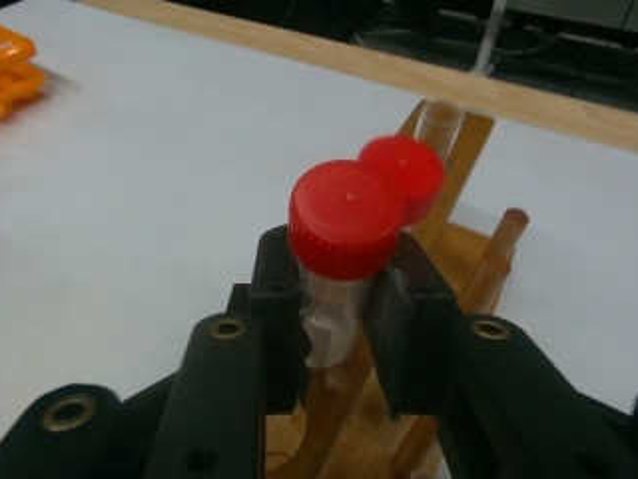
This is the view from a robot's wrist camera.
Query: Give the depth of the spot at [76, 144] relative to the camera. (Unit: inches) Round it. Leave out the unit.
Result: 13
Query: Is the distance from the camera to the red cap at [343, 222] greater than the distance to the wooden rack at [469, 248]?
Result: No
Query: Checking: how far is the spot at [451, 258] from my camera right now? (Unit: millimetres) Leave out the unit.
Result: 233
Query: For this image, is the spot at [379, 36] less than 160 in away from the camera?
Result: Yes
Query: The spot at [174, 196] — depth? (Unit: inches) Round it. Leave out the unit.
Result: 11
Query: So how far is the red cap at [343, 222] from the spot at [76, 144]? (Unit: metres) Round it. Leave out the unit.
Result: 0.33
